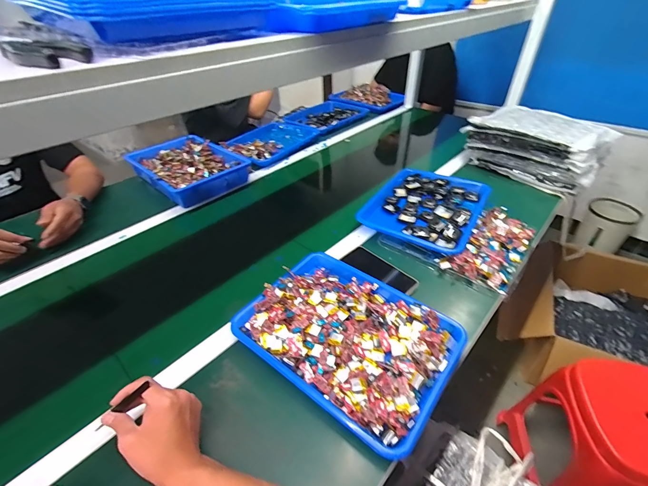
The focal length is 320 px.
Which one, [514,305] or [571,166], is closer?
[571,166]

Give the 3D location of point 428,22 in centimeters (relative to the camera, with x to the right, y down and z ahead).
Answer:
(21.5, -45.2, 65.7)

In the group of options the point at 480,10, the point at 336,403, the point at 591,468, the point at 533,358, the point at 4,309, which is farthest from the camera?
the point at 533,358

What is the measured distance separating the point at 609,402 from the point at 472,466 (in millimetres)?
418

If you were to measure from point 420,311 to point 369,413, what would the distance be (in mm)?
207

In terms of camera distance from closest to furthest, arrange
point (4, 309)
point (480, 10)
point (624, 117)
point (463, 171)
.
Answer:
point (4, 309) < point (480, 10) < point (463, 171) < point (624, 117)

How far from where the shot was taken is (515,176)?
3.052 feet

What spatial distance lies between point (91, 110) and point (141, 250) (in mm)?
486

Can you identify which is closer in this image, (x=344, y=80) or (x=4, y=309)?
(x=4, y=309)

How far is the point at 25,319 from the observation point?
23.35 inches

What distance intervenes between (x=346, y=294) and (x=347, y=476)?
0.903ft

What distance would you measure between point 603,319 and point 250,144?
134.9 centimetres

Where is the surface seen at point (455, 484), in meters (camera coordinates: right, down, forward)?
(0.257, 0.473, 0.628)

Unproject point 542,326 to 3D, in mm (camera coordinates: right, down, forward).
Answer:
(721, 277, 1058)

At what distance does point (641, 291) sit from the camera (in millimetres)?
1194

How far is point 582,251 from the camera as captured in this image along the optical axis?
132.6cm

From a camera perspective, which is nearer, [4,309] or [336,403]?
[336,403]

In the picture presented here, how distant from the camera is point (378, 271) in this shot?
1.06 metres

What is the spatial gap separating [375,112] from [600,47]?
908mm

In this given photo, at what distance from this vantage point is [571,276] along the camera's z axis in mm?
1362

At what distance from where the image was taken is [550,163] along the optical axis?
2.827 feet

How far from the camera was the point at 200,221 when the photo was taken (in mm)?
805

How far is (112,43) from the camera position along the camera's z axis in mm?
328
